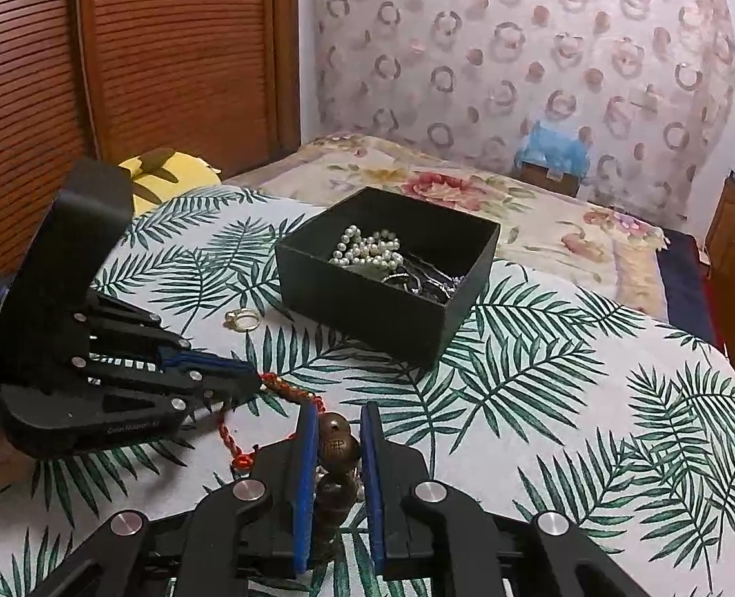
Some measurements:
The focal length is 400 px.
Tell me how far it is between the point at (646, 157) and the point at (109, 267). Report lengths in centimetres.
218.1 cm
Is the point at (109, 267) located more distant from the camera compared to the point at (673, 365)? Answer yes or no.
yes
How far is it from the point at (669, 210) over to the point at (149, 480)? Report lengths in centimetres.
229.5 cm
